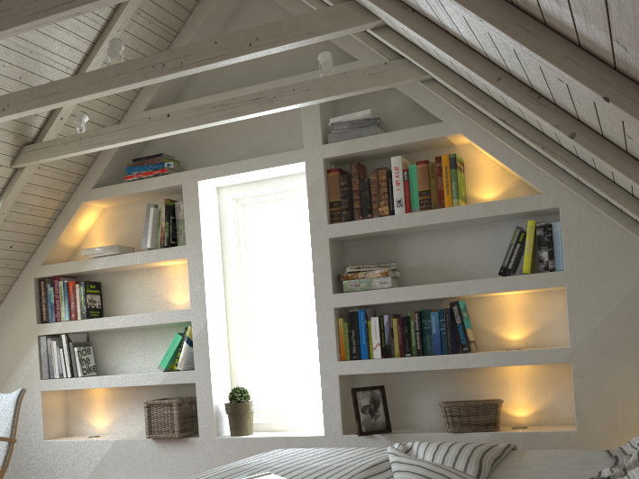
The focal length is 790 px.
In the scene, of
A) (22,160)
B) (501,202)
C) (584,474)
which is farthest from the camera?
(22,160)

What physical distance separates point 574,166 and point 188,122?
5.83 feet

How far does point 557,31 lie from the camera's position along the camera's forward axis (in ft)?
4.06

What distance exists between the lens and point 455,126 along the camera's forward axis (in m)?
3.64

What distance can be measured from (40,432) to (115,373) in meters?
0.55

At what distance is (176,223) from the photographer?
417 centimetres

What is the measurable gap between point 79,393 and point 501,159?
8.86 feet

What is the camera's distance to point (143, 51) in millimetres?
4131

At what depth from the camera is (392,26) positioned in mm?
2570

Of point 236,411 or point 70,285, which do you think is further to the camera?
point 70,285

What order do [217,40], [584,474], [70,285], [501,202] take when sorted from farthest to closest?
[70,285] > [501,202] > [217,40] > [584,474]

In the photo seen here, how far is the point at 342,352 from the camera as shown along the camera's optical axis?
3763mm

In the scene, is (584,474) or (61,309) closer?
(584,474)

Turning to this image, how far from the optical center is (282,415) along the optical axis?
4.12 metres

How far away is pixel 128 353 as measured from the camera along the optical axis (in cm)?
442

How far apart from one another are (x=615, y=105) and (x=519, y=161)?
2.37 m

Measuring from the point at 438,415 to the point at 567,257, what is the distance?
3.09ft

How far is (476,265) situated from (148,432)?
1875 millimetres

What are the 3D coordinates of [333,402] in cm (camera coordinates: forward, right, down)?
(372, 7, 78)

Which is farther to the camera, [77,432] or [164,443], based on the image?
[77,432]

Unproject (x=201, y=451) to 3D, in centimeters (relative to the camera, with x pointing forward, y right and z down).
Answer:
(396, -61, 109)

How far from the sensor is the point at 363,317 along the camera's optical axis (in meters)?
3.74

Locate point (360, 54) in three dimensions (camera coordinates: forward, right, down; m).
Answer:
(3.85, 0.19, -0.85)
